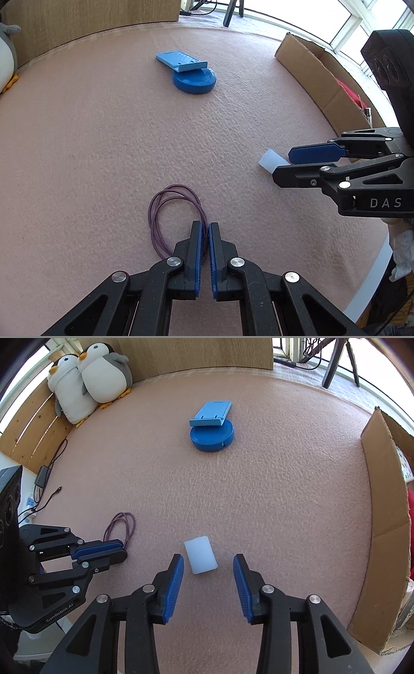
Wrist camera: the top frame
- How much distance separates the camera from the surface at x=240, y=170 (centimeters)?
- ~15.5 cm
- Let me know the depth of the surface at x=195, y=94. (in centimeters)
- ~18.4 cm
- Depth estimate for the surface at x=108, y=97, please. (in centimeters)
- ~15.8 cm
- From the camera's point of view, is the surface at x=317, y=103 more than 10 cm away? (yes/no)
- yes
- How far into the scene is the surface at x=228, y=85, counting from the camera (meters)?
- ~0.204 m
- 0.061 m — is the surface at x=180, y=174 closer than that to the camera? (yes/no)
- no
